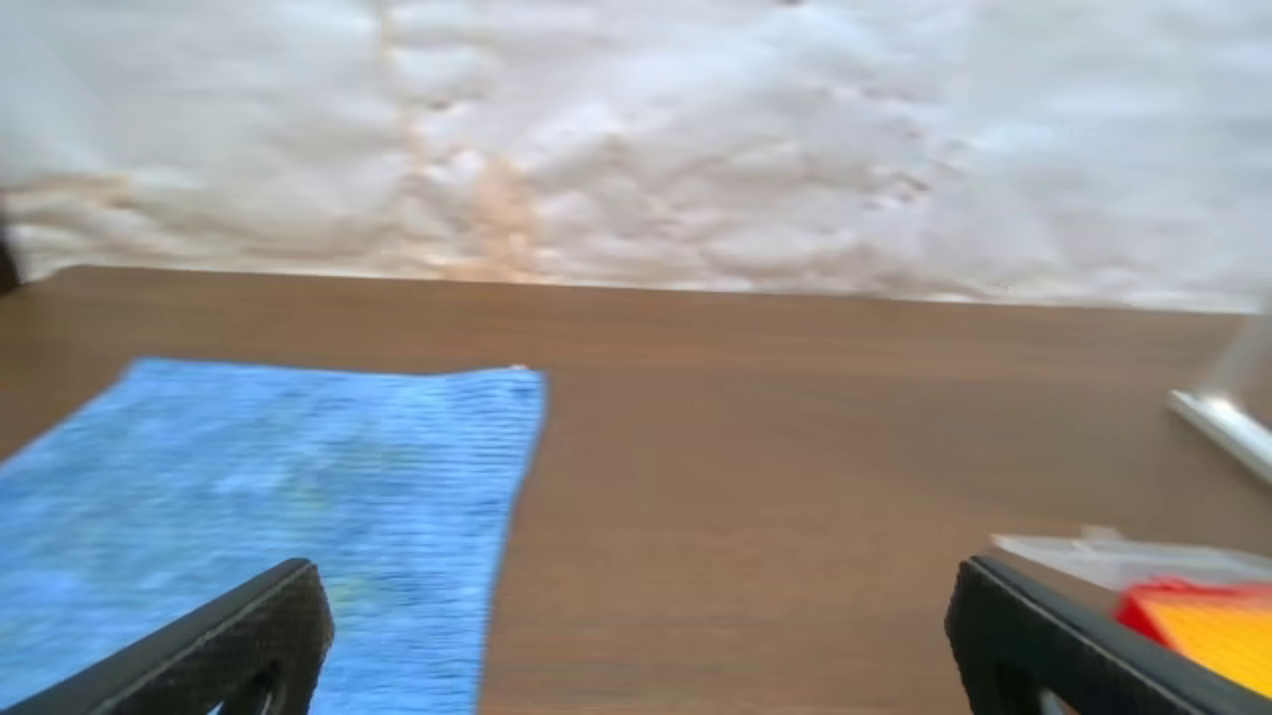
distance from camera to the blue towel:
0.36 m
